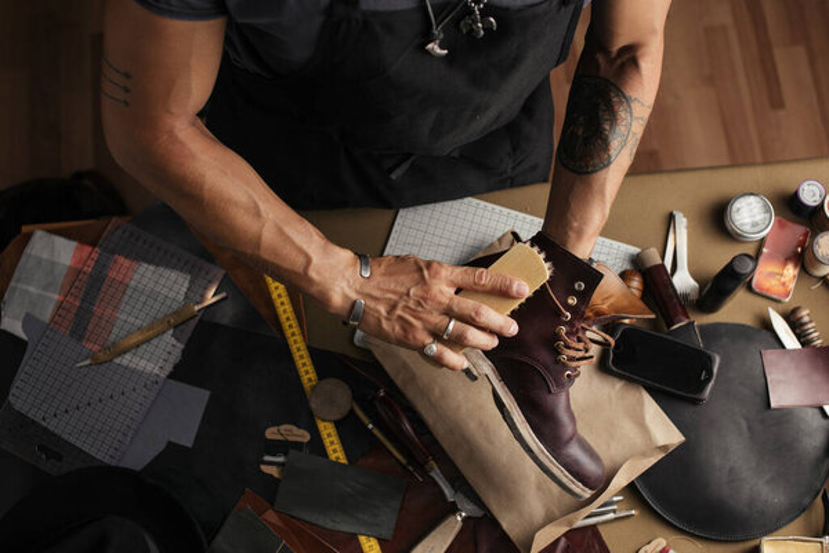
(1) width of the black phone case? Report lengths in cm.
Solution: 6 cm, roughly.
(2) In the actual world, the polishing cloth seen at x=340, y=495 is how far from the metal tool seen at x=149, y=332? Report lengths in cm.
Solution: Close to 29 cm.
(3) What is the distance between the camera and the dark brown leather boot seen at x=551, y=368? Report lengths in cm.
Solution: Somewhere near 84 cm.
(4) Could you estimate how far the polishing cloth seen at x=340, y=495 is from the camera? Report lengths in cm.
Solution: It's about 94 cm away.
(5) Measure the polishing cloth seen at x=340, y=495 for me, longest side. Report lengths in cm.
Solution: I'd put the polishing cloth seen at x=340, y=495 at 13 cm.
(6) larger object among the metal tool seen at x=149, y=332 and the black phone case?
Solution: Looks like the metal tool.
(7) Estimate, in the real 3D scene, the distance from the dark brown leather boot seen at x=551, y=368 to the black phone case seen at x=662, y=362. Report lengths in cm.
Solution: Roughly 14 cm in a straight line.
